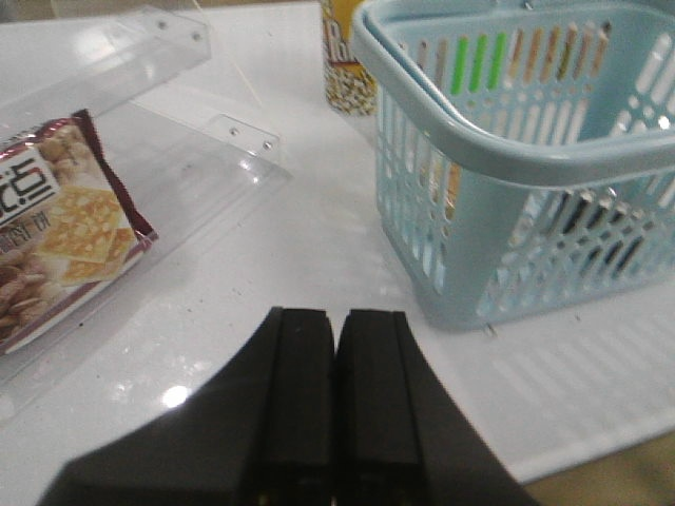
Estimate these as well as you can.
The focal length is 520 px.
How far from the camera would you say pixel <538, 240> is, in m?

0.338 metres

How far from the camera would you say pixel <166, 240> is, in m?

0.464 metres

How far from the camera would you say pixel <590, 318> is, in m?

0.421 metres

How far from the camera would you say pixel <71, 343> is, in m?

0.381 metres

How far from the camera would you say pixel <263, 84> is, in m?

0.688 metres

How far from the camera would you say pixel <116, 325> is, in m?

0.395 metres

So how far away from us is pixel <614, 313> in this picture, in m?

0.427 metres

